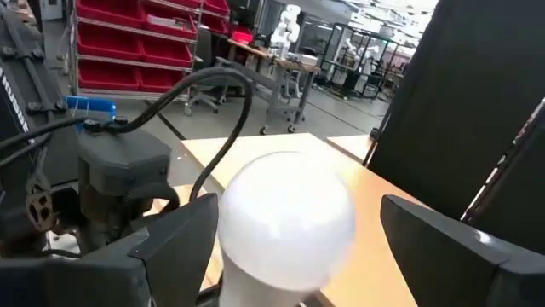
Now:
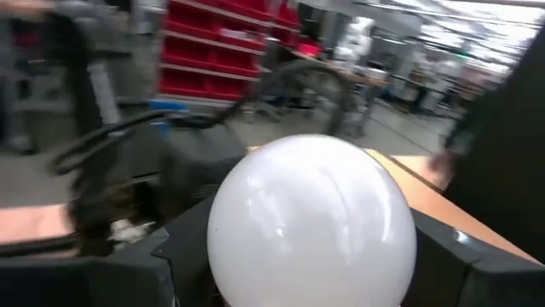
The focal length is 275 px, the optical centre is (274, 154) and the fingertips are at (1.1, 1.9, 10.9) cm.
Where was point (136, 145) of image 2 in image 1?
[53, 151]
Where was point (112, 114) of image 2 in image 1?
[24, 122]
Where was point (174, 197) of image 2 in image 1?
[100, 201]
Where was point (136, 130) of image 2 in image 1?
[52, 135]
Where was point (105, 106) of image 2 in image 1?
[19, 113]
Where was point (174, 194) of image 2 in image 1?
[101, 199]
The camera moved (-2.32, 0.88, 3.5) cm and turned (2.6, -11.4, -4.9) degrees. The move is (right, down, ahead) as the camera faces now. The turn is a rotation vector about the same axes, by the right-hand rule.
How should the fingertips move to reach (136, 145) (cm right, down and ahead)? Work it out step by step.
In image 1: (53, 151)
Lens distortion: small
With the camera's turn undone = (53, 151) rotated by (-2.6, 11.4, 4.9) degrees = (132, 149)
Shift in x = 132 - 136 = -4 px, too small to triangulate
Depth ~ 25.2 cm
Right of the camera = (x - centre x) * depth / focal length = (136 - 274) * 25.2 / 275 = -12.6 cm
Down from the camera = (y - centre y) * depth / focal length = (145 - 154) * 25.2 / 275 = -0.8 cm
Offset = (right, down, depth) - fingertips = (-12.6, -0.8, 25.2) - (1.1, 1.9, 10.9) = (-13.7, -2.7, 14.3) cm
Is that point where the fingertips would close? no
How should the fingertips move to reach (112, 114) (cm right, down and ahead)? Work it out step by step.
In image 1: (24, 122)
Lens distortion: small
With the camera's turn undone = (24, 122) rotated by (-2.6, 11.4, 4.9) degrees = (113, 122)
Shift in y = 122 - 114 = 8 px, too small to triangulate
Depth ~ 26.2 cm
Right of the camera = (x - centre x) * depth / focal length = (112 - 274) * 26.2 / 275 = -15.4 cm
Down from the camera = (y - centre y) * depth / focal length = (114 - 154) * 26.2 / 275 = -3.8 cm
Offset = (right, down, depth) - fingertips = (-15.4, -3.8, 26.2) - (1.1, 1.9, 10.9) = (-16.5, -5.7, 15.3) cm
Is that point where the fingertips would close? no
